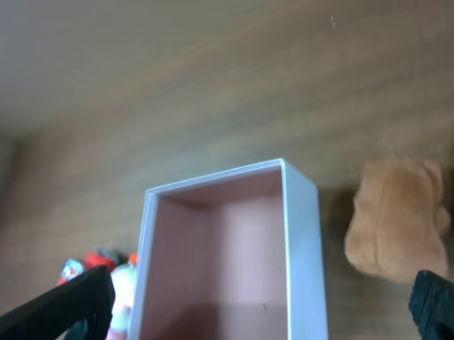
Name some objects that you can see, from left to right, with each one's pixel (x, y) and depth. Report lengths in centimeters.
1. white open box: [235, 254], 39.3 cm
2. brown plush toy: [399, 221], 23.5 cm

